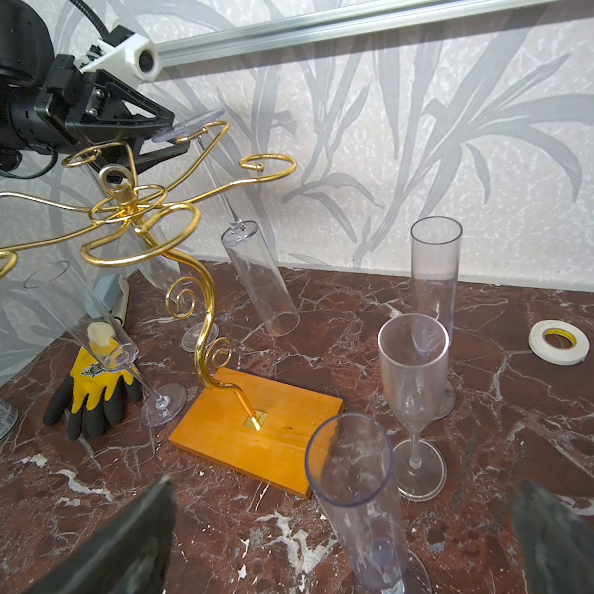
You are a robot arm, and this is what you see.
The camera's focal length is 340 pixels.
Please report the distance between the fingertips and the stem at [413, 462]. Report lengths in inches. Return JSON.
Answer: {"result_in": 12.9}
